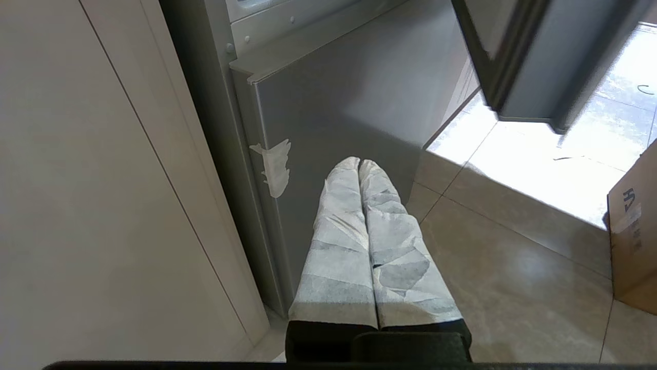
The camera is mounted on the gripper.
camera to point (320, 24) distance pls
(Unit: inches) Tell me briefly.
Approximately 19.2 inches.
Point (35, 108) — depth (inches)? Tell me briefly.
I'd estimate 11.7 inches.
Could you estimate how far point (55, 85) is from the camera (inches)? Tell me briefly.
Estimated at 11.8 inches.
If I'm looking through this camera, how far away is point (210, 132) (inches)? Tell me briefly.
19.8 inches or so.
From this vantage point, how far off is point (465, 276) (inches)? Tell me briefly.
It's about 44.7 inches away.
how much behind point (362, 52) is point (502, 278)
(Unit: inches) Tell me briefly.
23.7 inches, approximately.
